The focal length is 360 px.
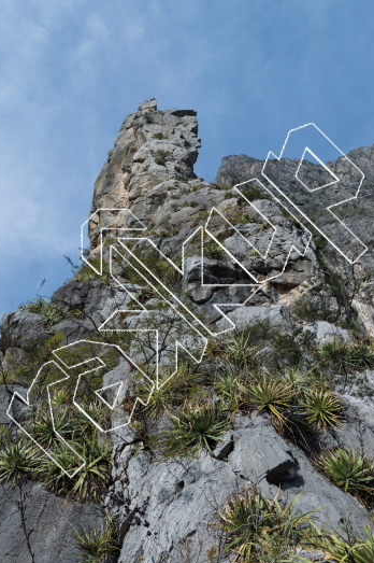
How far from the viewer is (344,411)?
296 inches

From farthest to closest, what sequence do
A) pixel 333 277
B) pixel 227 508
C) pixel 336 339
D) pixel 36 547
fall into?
pixel 333 277 → pixel 336 339 → pixel 36 547 → pixel 227 508

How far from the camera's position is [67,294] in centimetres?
1573

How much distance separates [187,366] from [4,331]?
961cm

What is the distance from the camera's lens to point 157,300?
12140 millimetres

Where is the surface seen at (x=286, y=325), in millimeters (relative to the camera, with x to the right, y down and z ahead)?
(3102, 1380, 11168)

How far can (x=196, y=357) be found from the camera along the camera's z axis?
9.15m

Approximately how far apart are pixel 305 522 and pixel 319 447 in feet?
7.25

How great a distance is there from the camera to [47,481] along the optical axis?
7647 millimetres

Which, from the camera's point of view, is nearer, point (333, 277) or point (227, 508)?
point (227, 508)

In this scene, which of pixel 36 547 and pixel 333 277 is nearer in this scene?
pixel 36 547

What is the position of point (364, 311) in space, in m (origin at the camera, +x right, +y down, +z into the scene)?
(6.80, 1.16, 13.74)

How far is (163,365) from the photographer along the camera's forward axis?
896 centimetres

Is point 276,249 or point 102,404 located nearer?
point 102,404

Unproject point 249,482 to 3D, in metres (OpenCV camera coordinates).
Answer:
(1.03, 3.30, 5.74)

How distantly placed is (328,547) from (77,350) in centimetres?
1008

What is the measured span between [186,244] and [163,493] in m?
11.7

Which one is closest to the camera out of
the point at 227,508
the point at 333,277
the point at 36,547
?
the point at 227,508

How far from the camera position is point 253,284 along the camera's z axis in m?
14.0

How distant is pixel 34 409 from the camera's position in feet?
33.1

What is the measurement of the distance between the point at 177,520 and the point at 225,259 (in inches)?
416

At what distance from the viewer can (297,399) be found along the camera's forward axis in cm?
763

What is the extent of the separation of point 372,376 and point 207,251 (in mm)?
7908
